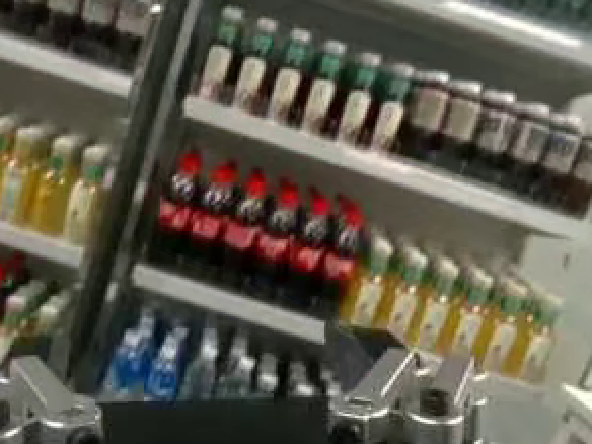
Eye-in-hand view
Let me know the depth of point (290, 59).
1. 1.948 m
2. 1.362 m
2. 1.362 m
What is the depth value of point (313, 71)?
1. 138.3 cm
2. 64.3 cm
1. 138.3 cm
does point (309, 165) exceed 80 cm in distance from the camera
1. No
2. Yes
2. Yes
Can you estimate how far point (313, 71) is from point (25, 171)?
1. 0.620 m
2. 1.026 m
1. 0.620 m
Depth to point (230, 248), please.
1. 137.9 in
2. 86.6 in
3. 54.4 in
3. 54.4 in
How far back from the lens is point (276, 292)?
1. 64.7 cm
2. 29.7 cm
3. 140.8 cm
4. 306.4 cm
3. 140.8 cm
